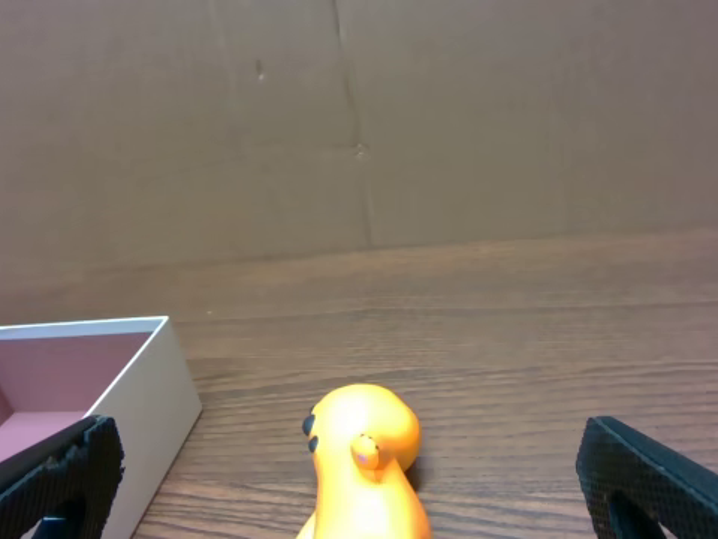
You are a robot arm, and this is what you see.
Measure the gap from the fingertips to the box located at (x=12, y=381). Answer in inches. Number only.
16.7
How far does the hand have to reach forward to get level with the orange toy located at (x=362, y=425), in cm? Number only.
14.2
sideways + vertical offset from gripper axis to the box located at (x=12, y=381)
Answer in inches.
11.1 left, 7.3 down
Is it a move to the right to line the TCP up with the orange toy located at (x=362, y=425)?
yes
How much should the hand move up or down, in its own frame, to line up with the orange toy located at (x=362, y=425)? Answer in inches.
4.9 down
